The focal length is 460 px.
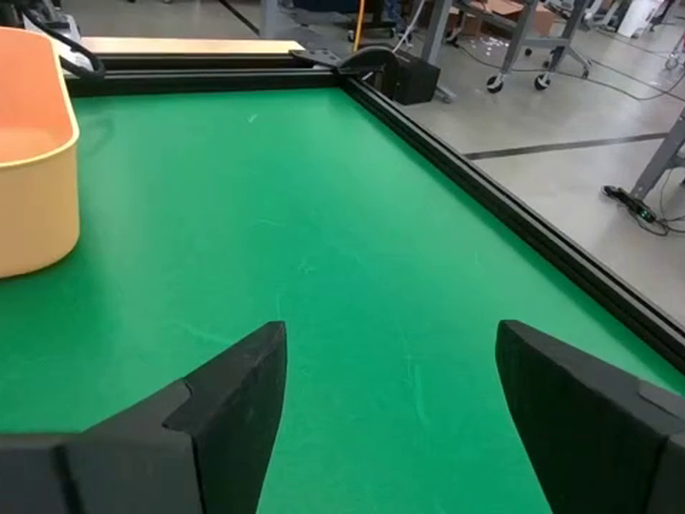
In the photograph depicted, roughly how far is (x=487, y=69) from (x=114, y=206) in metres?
3.79

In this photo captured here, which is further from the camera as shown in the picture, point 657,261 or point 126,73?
point 657,261

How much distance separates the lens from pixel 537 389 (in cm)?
8.6

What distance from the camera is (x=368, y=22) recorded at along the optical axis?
3.37 m

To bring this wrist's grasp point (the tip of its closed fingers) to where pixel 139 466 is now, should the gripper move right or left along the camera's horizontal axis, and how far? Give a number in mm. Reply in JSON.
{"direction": "left", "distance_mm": 31}

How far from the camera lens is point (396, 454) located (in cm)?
22.3

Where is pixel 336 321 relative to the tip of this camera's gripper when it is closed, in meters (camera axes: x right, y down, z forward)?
(-0.015, 0.020, 0.171)

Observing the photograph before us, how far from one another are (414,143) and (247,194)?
0.20 meters

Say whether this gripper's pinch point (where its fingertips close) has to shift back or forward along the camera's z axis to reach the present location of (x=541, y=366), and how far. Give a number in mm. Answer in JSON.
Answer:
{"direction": "back", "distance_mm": 24}

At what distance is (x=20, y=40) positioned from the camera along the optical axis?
326mm

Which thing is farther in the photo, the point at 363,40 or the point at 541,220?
the point at 363,40

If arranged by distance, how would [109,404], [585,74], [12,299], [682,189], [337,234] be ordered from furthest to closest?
[585,74] > [682,189] > [337,234] > [12,299] > [109,404]

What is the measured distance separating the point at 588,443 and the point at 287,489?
16.2 cm

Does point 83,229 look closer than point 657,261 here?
Yes

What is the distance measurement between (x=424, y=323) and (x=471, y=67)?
3.68 meters

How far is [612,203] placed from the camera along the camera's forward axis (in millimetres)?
2326

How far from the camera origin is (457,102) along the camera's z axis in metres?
2.94

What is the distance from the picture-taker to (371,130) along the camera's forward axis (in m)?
0.49

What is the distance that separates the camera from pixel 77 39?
498 mm

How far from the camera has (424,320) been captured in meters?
0.29

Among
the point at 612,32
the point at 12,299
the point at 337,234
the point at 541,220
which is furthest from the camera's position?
the point at 612,32

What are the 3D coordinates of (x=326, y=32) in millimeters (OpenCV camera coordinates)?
(-104, -1436, 2951)

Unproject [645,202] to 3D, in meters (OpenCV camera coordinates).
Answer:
(1.660, -0.301, 2.507)

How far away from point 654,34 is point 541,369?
19.479ft

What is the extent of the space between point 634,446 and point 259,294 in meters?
0.24

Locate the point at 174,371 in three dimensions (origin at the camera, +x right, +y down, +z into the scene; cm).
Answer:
(-8.5, 5.8, 23.5)

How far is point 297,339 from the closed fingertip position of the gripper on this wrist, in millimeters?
163
